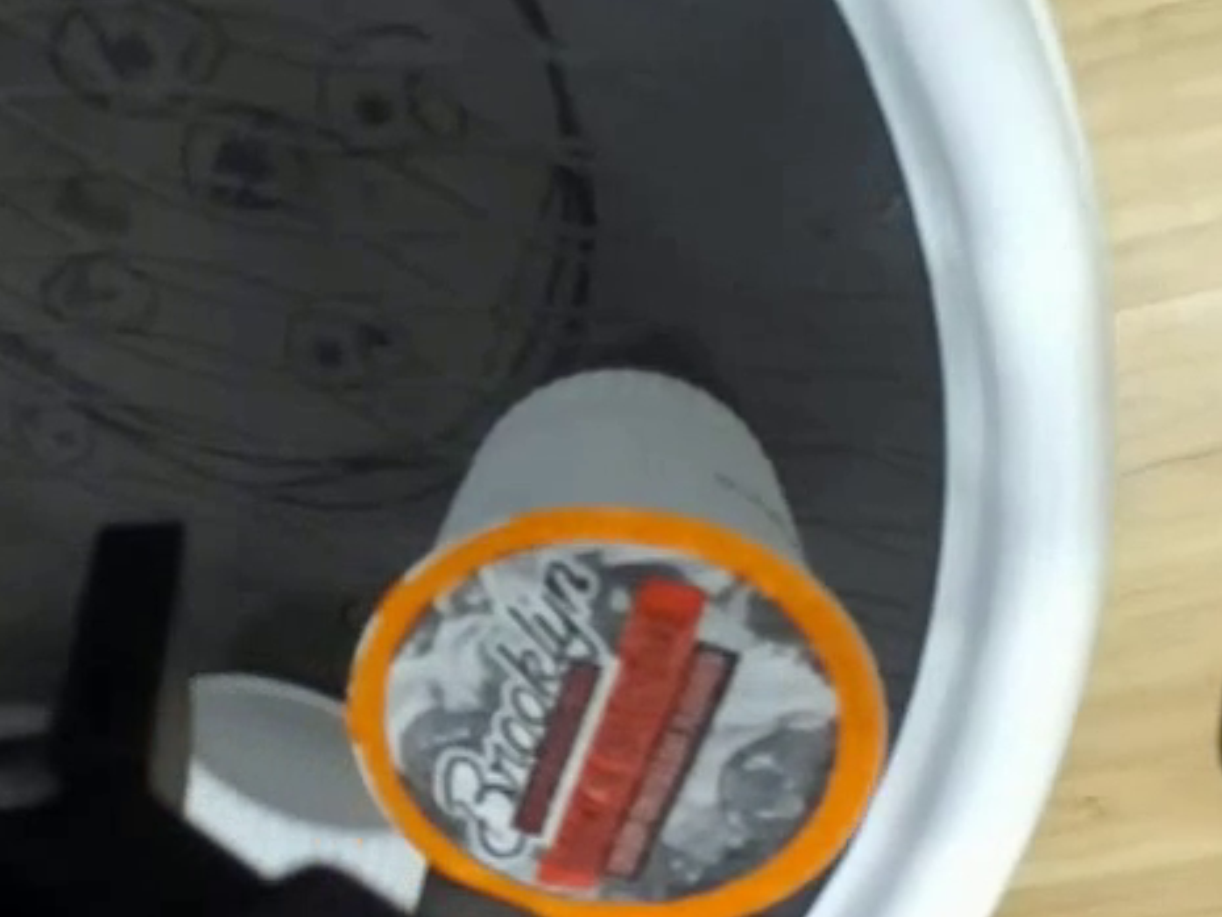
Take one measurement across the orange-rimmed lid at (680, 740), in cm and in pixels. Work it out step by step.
Physical size ≈ 5.1 cm
Edge pixels: (369, 631), (865, 806)
Size in the image = √((865 - 369)² + (806 - 631)²) = 526 px
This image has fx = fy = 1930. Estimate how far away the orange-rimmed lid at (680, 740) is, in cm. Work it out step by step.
Depth = focal length · physical size / size in the image = 1930 · 5.1 / 526 = 18.7 cm
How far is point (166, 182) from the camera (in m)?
0.213
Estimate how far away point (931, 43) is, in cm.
18.7
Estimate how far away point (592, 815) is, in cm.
19.0
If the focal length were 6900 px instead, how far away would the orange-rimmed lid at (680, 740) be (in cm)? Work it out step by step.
Depth = focal length · physical size / size in the image = 6900 · 5.1 / 526 = 66.9 cm
